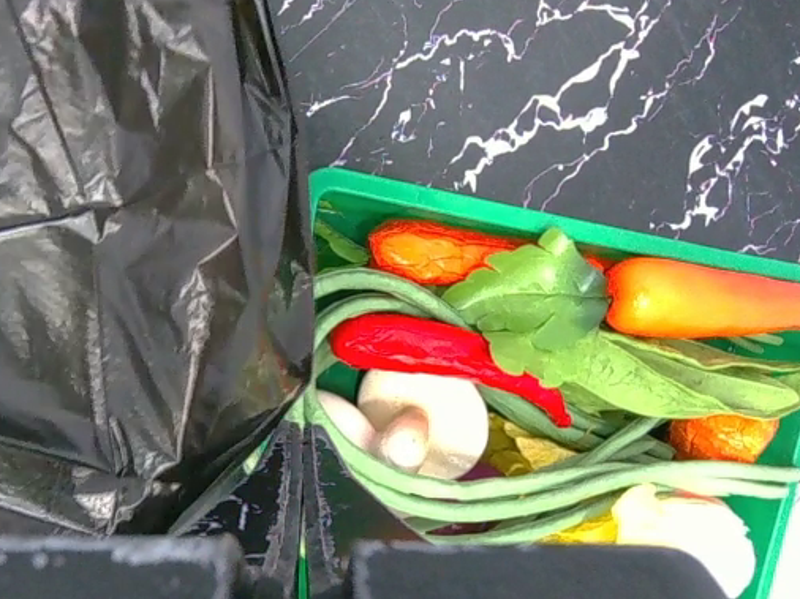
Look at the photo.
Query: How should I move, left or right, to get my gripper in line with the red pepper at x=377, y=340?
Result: right
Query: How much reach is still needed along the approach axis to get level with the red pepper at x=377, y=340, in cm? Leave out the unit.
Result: 13.8
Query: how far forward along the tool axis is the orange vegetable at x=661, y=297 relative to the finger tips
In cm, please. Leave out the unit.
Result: 16.5
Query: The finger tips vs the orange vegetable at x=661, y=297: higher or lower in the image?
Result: lower
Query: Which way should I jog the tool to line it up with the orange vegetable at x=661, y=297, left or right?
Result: right
